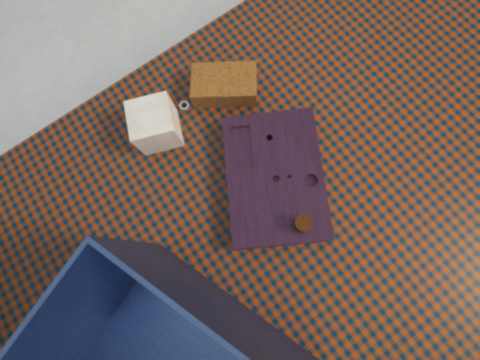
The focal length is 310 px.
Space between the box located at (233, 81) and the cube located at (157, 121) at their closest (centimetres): 2.3
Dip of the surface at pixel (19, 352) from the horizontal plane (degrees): 90
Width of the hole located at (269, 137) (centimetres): 0.8
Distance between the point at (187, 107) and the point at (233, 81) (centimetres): 7.2
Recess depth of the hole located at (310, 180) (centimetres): 0.6
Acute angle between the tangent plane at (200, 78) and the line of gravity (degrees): 90
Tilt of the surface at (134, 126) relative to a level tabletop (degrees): 0
